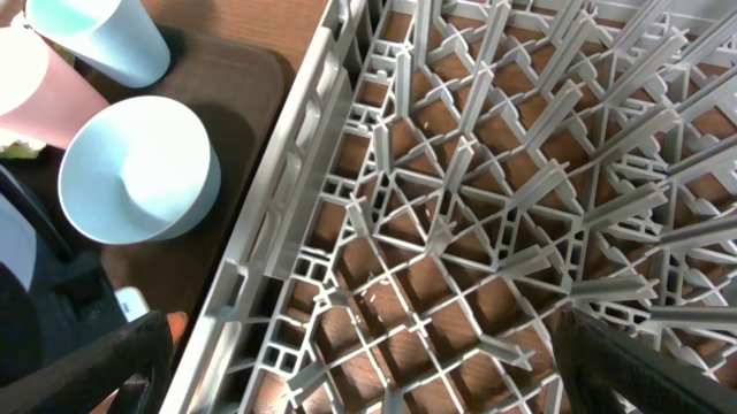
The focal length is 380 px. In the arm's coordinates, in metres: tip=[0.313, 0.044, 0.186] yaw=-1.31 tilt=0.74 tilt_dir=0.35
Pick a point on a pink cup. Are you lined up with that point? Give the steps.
Pink cup: pixel (50, 99)
Spot straight below the gripper: (386, 331)
Gap right in the image ≈ -0.246 m
Gap up in the image ≈ 0.161 m
Image right, in the arm's axes = (cos(yaw), sin(yaw)) = (cos(-1.31), sin(-1.31)) = (0.258, -0.966)
Image up, in the arm's axes = (-sin(yaw), cos(yaw)) = (0.966, 0.258)
Move = gap right · image right + gap up · image up = -0.246 · (0.258, -0.966) + 0.161 · (0.966, 0.258) = (0.092, 0.279) m
New position = tip + move = (0.313, 0.044) + (0.092, 0.279) = (0.405, 0.323) m
Length of the move = √(0.092² + 0.279²) = 0.294 m
Lined up (within 0.02 m)? 0.294 ≥ 0.02, so no
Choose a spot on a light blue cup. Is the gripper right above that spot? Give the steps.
Light blue cup: pixel (139, 174)
Spot straight below the gripper: (386, 331)
Gap right in the image ≈ -0.215 m
Gap up in the image ≈ 0.128 m
Image right, in the arm's axes = (cos(yaw), sin(yaw)) = (cos(-1.31), sin(-1.31)) = (0.258, -0.966)
Image up, in the arm's axes = (-sin(yaw), cos(yaw)) = (0.966, 0.258)
Move = gap right · image right + gap up · image up = -0.215 · (0.258, -0.966) + 0.128 · (0.966, 0.258) = (0.068, 0.241) m
New position = tip + move = (0.313, 0.044) + (0.068, 0.241) = (0.381, 0.285) m
Length of the move = √(0.068² + 0.241²) = 0.250 m
Lined up (within 0.02 m)? 0.250 ≥ 0.02, so no
